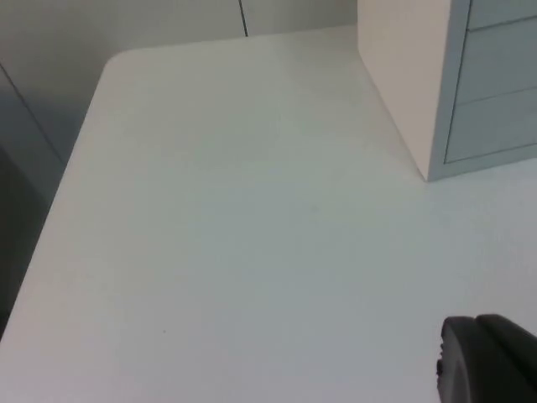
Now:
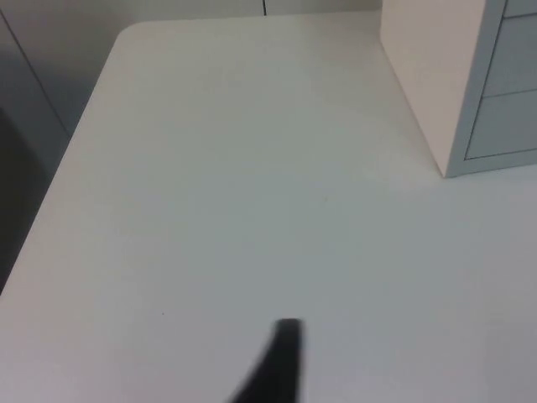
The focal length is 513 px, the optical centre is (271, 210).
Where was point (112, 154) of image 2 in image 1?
[108, 180]
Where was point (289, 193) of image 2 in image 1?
[280, 207]
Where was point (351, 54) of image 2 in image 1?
[332, 70]
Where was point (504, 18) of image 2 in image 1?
[468, 30]
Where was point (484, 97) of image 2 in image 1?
[457, 105]
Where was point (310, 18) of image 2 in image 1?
[290, 36]
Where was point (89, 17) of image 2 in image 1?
[77, 49]
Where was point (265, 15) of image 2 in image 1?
[247, 36]
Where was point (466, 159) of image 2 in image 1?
[445, 163]
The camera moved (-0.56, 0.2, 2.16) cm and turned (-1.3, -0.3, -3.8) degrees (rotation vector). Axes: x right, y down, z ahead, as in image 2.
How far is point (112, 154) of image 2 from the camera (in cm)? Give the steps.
Same point in image 1: (108, 180)
Lens distortion: small
Corrected for the turn = (108, 180) rotated by (1.3, 0.3, 3.8) degrees = (113, 158)
Parallax in y = 158 - 154 = 4 px, too small to triangulate
Depth by eye ≈ 58.7 cm
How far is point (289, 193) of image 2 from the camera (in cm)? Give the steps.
Same point in image 1: (280, 207)
Lens distortion: small
Corrected for the turn = (280, 207) rotated by (1.3, 0.3, 3.8) degrees = (283, 196)
Parallax in x = 283 - 289 = -6 px, too small to triangulate
Depth by eye ≈ 52.5 cm
